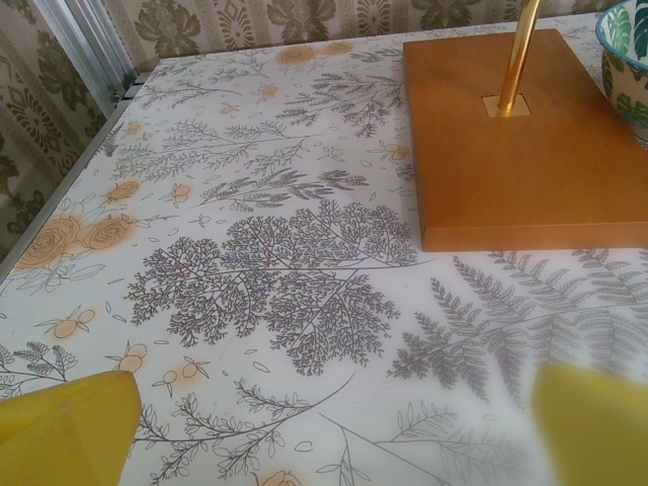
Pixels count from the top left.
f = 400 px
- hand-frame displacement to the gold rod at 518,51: right: 10.6 cm, then up: 7.3 cm, then forward: 17.8 cm
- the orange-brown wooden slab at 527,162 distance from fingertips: 17.9 cm
